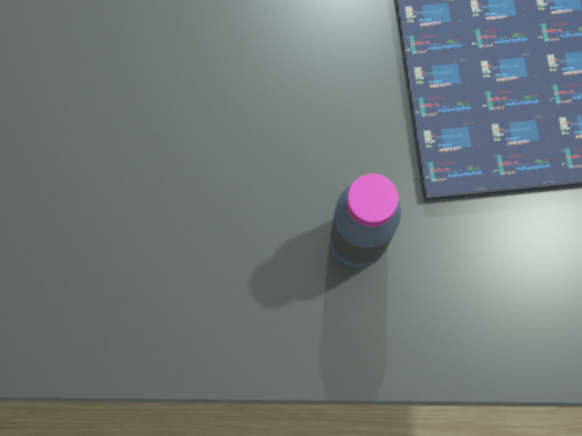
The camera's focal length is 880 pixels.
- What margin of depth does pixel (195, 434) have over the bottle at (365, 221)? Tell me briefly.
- About 72.2 cm.
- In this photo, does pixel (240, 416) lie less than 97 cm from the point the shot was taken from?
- no
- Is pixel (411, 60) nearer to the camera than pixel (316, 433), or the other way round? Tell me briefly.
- The nearer one is pixel (411, 60).
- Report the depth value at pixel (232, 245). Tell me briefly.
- I'd estimate 63.6 cm.
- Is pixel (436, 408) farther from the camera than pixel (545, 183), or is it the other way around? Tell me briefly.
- Pixel (436, 408) lies farther out.
